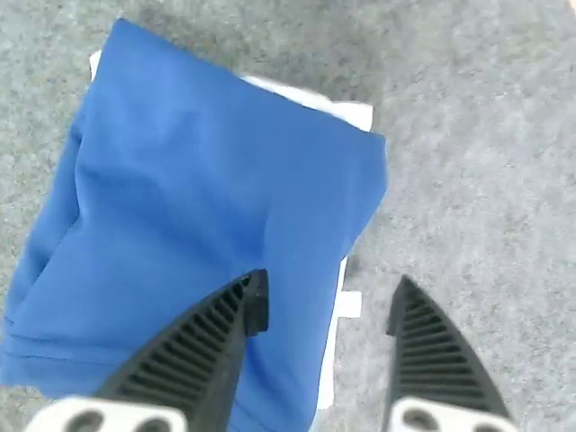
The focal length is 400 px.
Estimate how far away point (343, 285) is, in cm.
23.2
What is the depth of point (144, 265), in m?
0.196
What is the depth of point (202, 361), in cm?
9.3
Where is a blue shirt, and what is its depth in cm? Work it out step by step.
Pixel: (199, 207)
Opposite edges: (48, 197), (335, 289)
Apparent span = √((335 - 48)² + (289 - 197)²) = 301 px
Physical span ≈ 14.9 cm
Depth = focal length · physical span / apparent span = 400 · 14.9 / 301 = 19.8 cm
